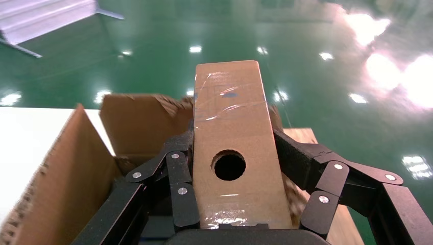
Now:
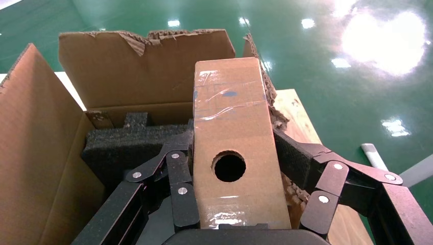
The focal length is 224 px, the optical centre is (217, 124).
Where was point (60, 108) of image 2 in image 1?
[95, 159]
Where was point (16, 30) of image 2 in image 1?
[54, 55]
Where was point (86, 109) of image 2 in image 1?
[115, 155]
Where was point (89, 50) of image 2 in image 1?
[126, 109]
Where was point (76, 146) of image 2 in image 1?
[104, 193]
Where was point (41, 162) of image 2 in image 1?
[74, 214]
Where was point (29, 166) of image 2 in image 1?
[65, 220]
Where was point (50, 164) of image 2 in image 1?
[81, 215]
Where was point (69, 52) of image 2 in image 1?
[109, 110]
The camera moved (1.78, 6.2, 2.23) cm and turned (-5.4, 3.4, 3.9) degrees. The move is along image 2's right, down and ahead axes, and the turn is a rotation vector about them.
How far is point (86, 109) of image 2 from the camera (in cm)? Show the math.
Match in image 1: (115, 155)
Lens distortion: small
With the camera's turn undone = (115, 155) rotated by (5.4, -3.4, -3.9) degrees = (101, 142)
Parallax in y = 142 − 109 = 33 px
Pixels from centre = 142 − 124 = 18 px
Depth = (focal length × move down − pixels from centre × move ahead) / parallax = (224 × 6.2 − 18 × 2.23) / 33 = (1388.8 − 40.14) / 33 = 1348.66 / 33 = 40.9 cm
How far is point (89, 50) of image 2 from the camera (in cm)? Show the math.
Match in image 1: (126, 109)
Lens distortion: small
With the camera's turn undone = (126, 109) rotated by (5.4, -3.4, -3.9) degrees = (108, 94)
Parallax in y = 94 − 50 = 44 px
Pixels from centre = 94 − 124 = -30 px
Depth = (focal length × move down − pixels from centre × move ahead) / parallax = (224 × 6.2 − (-30) × 2.23) / 44 = (1388.8 − (-66.9)) / 44 = 1455.7 / 44 = 33.1 cm
